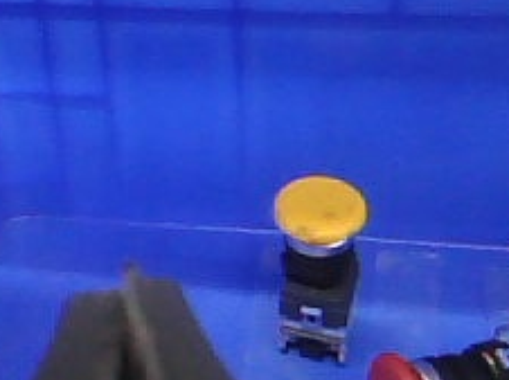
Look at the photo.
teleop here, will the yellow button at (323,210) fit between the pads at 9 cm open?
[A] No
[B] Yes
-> [B]
